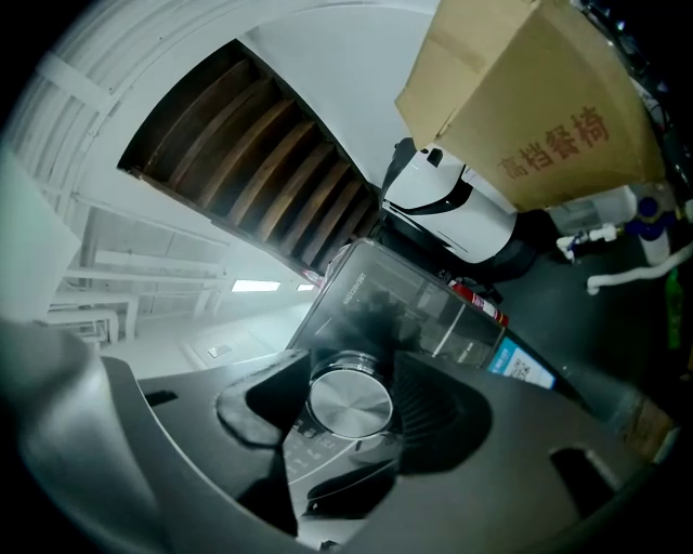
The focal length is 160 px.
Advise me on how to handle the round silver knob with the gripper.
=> Grip it by the rim and turn gently.
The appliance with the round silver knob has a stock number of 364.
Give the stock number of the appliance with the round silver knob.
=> The appliance's stock number is 364.
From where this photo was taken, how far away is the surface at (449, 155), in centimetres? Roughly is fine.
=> 74 centimetres
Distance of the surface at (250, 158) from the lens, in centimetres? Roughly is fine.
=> 101 centimetres
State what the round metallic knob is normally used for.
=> It is normally turned to adjust or select a setting on an appliance.
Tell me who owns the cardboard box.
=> I can't tell from the photo who owns the cardboard box.
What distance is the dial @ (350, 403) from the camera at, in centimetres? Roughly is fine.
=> 9 centimetres
